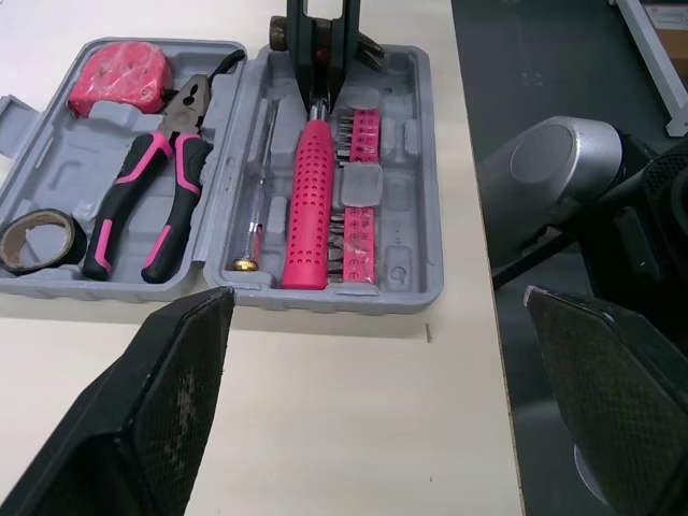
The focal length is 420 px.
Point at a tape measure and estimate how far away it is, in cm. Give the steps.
Location: (113, 81)
Opposite edges: (76, 81), (170, 75)
Apparent size = √((170 - 76)² + (81 - 75)²) = 94 px
Actual size ≈ 6.0 cm
Distance = focal length × actual size / apparent size = 420 × 6.0 / 94 = 26.8 cm
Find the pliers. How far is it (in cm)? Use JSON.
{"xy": [126, 190], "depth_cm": 23.6}
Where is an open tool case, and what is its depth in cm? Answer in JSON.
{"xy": [400, 257], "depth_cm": 23.2}
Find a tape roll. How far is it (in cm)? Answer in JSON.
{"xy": [37, 238], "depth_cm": 22.9}
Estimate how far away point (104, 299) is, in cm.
22.4
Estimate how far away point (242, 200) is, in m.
0.236
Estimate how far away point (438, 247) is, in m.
0.215
